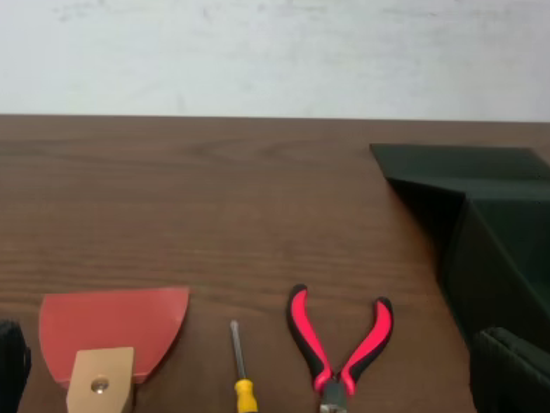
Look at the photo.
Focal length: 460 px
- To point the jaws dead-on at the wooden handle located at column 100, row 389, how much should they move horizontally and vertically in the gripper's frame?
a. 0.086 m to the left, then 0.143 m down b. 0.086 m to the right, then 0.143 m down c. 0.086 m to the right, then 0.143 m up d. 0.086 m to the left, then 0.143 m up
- a
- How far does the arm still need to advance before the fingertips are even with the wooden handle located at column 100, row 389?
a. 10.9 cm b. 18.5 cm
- a
